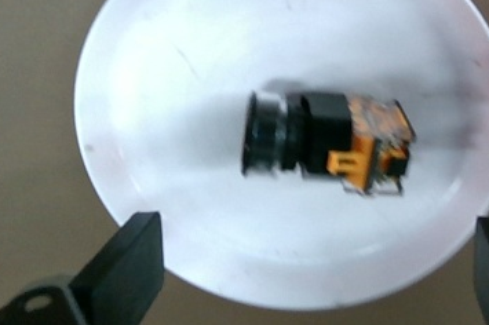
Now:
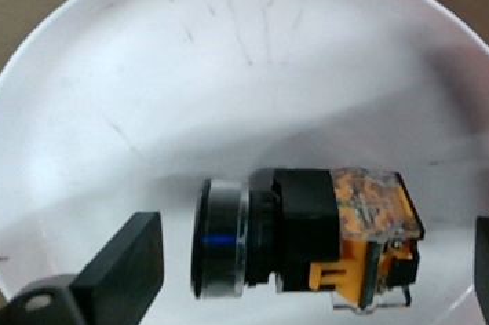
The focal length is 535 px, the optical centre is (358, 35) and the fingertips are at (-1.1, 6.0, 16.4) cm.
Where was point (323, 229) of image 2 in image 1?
[340, 128]
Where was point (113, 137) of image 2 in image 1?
[179, 60]
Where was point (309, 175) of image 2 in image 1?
[329, 95]
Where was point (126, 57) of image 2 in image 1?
out of view
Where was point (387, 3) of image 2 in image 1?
out of view
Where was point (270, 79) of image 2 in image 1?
[304, 21]
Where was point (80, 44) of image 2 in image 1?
out of view
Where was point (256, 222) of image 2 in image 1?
[291, 123]
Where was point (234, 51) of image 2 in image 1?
out of view
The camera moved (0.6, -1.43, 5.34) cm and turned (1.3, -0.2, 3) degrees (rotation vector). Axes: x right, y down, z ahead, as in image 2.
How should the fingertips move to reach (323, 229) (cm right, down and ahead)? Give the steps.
In image 1: (340, 128)
Lens distortion: small
Without the rotation = (340, 128) rotated by (-1.3, 0.2, -3) degrees = (347, 141)
Shift in y = 141 - 229 = -88 px
Pixels from centre = 141 - 35 = 106 px
Depth = (focal length * move down - pixels from centre * move ahead) / shift = (535 * (-1.43) - 106 * 5.34) / (-88) = (-765.05 - 566.04) / (-88) = -1331.09 / (-88) = 15.1 cm
Right of the camera = (x - centre x) * depth / focal length = (323 - 358) * 15.1 / 535 = -1.0 cm
Down from the camera = (y - centre y) * depth / focal length = (229 - 35) * 15.1 / 535 = 5.5 cm
Offset = (right, down, depth) - fingertips = (-1.0, 5.5, 15.1) - (-1.1, 6.0, 16.4) = (0.1, -0.5, -1.3) cm
Between the fingers? yes
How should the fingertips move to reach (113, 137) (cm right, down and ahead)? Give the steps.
In image 1: (179, 60)
Lens distortion: small
Without the rotation = (179, 60) rotated by (-1.3, 0.2, -3) degrees = (183, 81)
Shift in x = 183 - 113 = 70 px
Pixels from centre = 183 - 358 = -175 px
Depth = (focal length * move right - pixels from centre * move ahead) / shift = (535 * 0.6 - (-175) * 5.34) / 70 = (321 - (-934.5)) / 70 = 1255.5 / 70 = 17.9 cm
Right of the camera = (x - centre x) * depth / focal length = (113 - 358) * 17.9 / 535 = -8.2 cm
Down from the camera = (y - centre y) * depth / focal length = (137 - 35) * 17.9 / 535 = 3.4 cm
Offset = (right, down, depth) - fingertips = (-8.2, 3.4, 17.9) - (-1.1, 6.0, 16.4) = (-7.1, -2.6, 1.5) cm
Between the fingers? no
